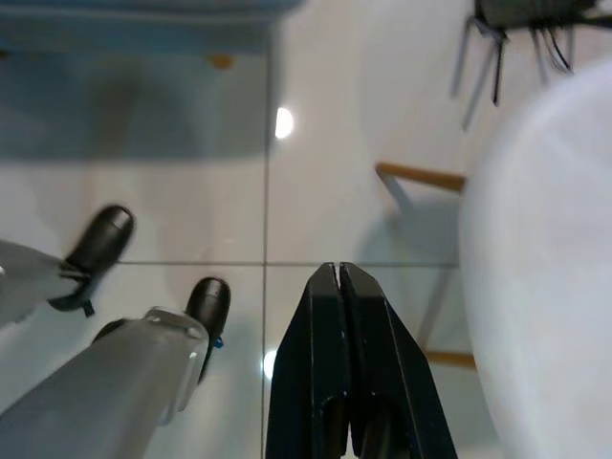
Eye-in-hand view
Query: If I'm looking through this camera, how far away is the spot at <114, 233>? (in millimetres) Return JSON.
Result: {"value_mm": 650}
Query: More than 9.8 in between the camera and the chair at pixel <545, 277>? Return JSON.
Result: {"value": true}
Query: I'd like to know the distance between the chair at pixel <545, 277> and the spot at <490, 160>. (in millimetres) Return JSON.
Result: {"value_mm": 115}
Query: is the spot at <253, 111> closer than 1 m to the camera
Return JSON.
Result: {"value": true}
